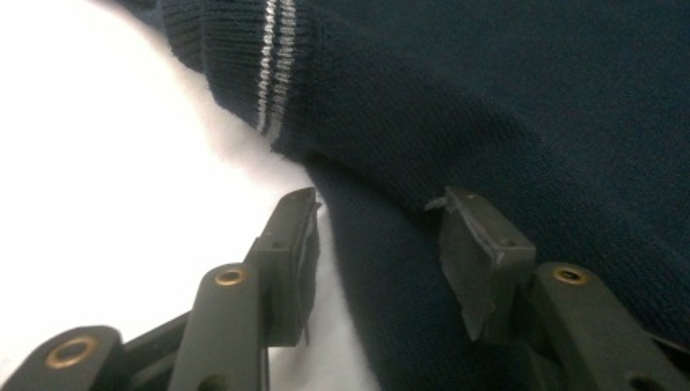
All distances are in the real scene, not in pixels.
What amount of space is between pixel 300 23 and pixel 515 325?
0.311 ft

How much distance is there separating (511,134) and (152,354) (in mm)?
102

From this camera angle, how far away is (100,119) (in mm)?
146

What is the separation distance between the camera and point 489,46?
174 mm

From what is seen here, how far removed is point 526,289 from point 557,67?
0.470ft

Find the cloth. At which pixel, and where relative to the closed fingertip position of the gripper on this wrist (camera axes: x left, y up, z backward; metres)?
(529, 98), offset (-0.076, 0.052, -0.049)

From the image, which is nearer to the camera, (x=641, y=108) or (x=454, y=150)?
(x=454, y=150)

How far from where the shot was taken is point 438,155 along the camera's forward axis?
0.11 meters

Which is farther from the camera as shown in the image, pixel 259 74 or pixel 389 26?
pixel 389 26

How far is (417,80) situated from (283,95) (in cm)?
5.0

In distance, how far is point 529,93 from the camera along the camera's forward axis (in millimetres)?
164

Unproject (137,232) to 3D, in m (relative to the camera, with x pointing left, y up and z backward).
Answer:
(0.076, -0.013, -0.128)

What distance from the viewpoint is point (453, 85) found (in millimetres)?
104

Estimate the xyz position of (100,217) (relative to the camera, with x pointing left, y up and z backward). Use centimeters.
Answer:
(9.0, -0.8, -12.9)

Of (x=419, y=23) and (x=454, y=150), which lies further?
(x=419, y=23)

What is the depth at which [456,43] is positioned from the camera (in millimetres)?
175

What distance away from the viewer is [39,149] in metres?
0.14

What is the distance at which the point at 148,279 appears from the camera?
12.1 centimetres
